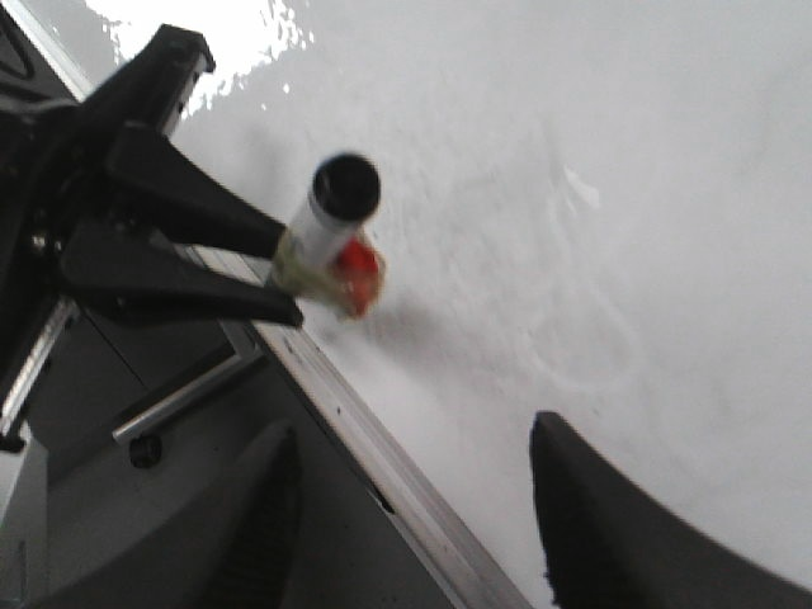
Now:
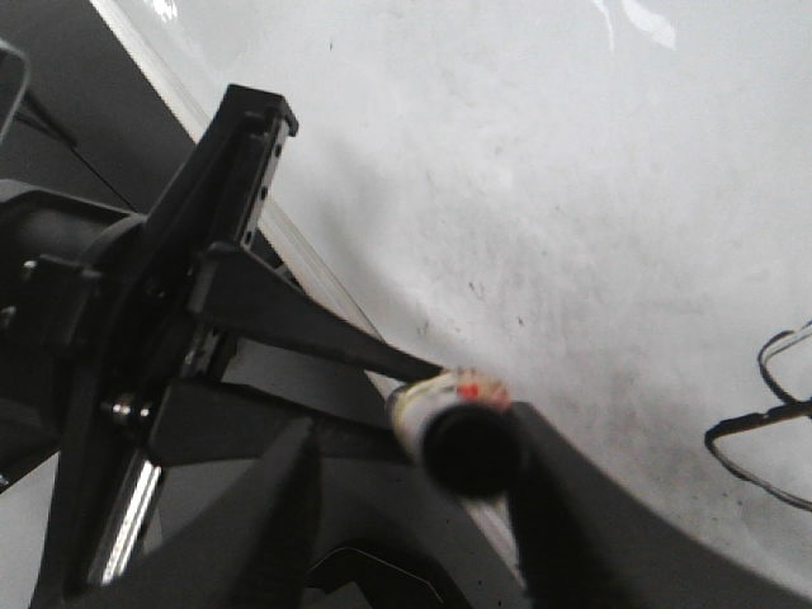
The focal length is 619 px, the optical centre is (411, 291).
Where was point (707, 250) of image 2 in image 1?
[496, 143]
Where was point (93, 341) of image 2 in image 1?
moved
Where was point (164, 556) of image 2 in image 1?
on the gripper
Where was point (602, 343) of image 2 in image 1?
[430, 238]
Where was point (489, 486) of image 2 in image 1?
moved
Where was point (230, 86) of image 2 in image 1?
moved
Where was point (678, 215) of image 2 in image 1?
[477, 122]
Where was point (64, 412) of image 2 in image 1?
moved
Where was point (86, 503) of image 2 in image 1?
moved
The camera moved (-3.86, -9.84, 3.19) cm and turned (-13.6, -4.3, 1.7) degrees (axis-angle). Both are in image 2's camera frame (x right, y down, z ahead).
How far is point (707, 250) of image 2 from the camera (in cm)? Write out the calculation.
Same point in image 1: (496, 143)
Lens distortion: small
Corrected for the turn = (496, 143) rotated by (13.6, 4.3, -1.7) degrees = (547, -32)
Shift in y = -32 − 250 = -282 px
Pixels from centre = -32 − 291 = -323 px
Depth = (focal length × move down − pixels from centre × move ahead) / shift = (619 × (-9.84) − (-323) × 3.19) / (-282) = (-6090.96 − (-1030.37)) / (-282) = -5060.59 / (-282) = 17.9 cm
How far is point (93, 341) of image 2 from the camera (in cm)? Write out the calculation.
Same point in image 1: it moved, so can't triangulate
Depth ≈ 15.8 cm
